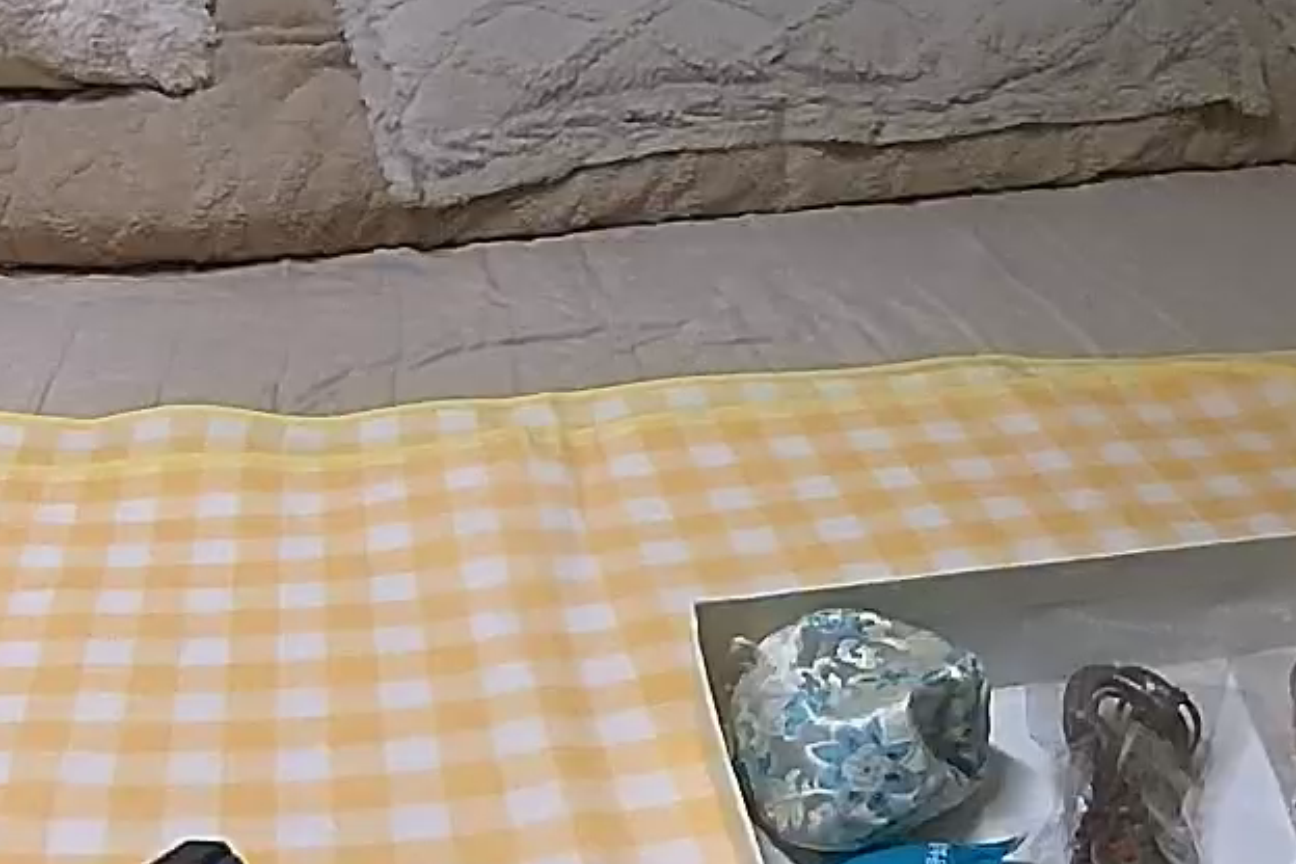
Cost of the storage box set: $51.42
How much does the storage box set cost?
The storage box set costs $51.42.
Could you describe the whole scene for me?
A yellow and white checked cloth is spread in front of a sofa or bed with beige and grey quilted covers. At the lower right, an open pale box holds a blue and white floral bundle, a dark coiled cord in clear plastic and a bright blue item. A small part of a black object shows at the bottom edge.
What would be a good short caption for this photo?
Open box on a checked cloth
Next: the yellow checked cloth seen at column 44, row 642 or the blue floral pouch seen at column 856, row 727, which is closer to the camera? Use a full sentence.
In the depth comparison of the yellow checked cloth seen at column 44, row 642 and the blue floral pouch seen at column 856, row 727, the closer one is the blue floral pouch.
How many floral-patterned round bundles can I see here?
There is one floral-patterned round bundle.
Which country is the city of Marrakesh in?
Marrakesh is in Morocco.
